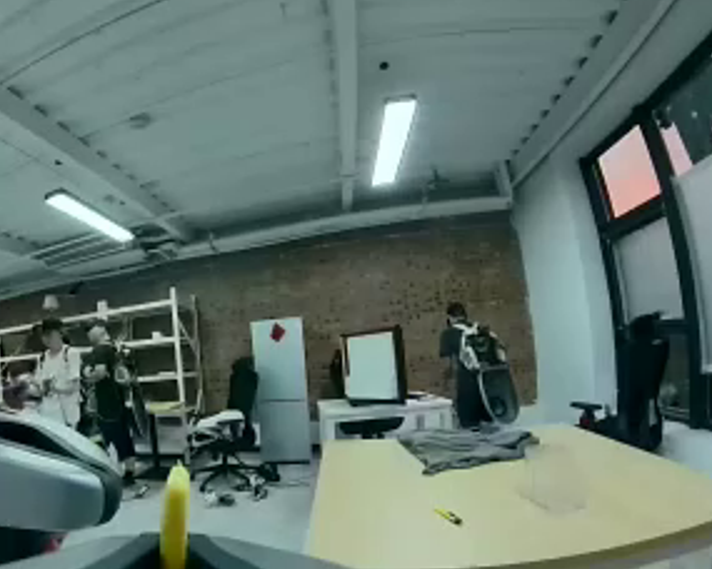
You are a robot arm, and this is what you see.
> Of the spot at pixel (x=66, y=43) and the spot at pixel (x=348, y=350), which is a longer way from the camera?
spot at pixel (x=348, y=350)
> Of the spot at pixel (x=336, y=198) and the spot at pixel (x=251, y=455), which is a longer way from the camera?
spot at pixel (x=336, y=198)
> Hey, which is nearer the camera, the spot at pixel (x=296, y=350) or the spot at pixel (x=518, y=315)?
spot at pixel (x=296, y=350)
